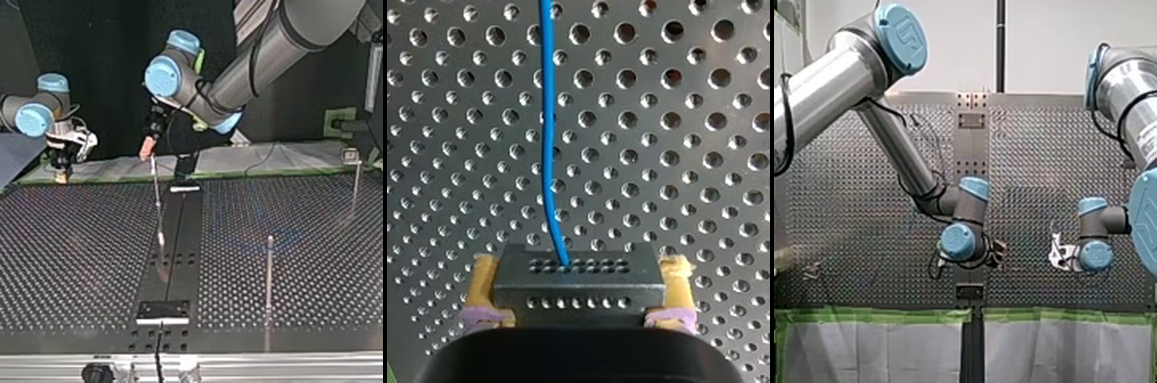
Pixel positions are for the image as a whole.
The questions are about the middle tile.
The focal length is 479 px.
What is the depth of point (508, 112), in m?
0.245
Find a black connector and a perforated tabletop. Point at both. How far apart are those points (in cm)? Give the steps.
Black connector: at (585, 289), depth ≈ 11.5 cm
Perforated tabletop: at (753, 160), depth ≈ 22.7 cm
Difference in the image plane ≈ 9.2 cm
Depth difference = 22.7 - 11.5 = 11.2 cm
Straight-line distance = √(difference in the image plane² + depth difference²) = √(9.2² + 11.2²) = 14.5 cm
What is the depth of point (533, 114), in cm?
23.9
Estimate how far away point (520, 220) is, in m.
0.284
